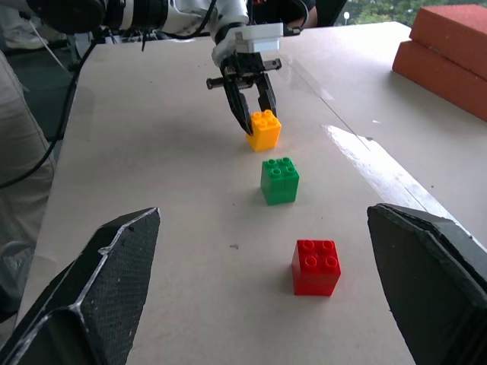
Tell me how long the yellow cube at column 266, row 125 is, end to end. (Unit: inches) Leave out the unit. Answer: 2.0
How much jaw opening does the yellow cube at column 266, row 125 require? (Unit: inches) Leave out the unit. Answer: 1.3
